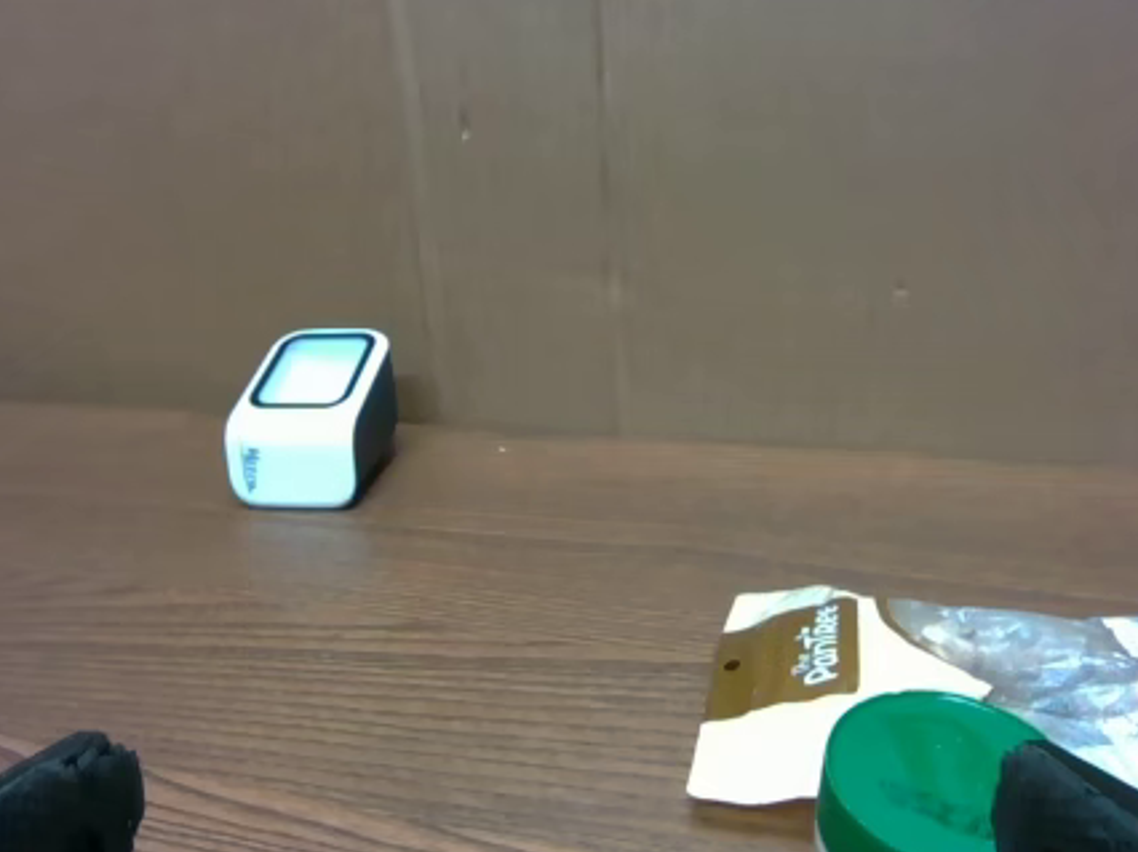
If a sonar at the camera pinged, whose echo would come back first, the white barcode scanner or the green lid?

the green lid

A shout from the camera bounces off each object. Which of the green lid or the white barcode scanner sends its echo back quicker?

the green lid

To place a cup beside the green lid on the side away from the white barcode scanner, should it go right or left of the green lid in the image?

right

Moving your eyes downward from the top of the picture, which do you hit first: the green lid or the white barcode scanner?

the white barcode scanner

